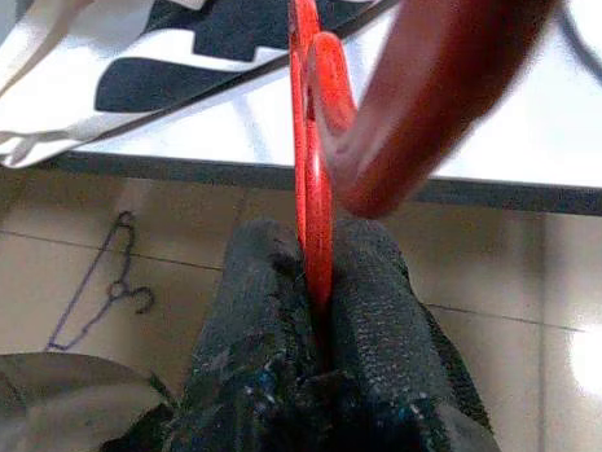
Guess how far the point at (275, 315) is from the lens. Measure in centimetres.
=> Estimated at 6.4cm.
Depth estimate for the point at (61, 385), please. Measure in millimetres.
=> 411mm.
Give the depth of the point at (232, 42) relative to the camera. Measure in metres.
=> The camera is 0.197m from the point at (232, 42).
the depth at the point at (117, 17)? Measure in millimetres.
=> I'd estimate 215mm.
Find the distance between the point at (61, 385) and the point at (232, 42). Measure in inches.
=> About 13.1in, straight-line.
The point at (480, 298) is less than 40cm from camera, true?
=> nope
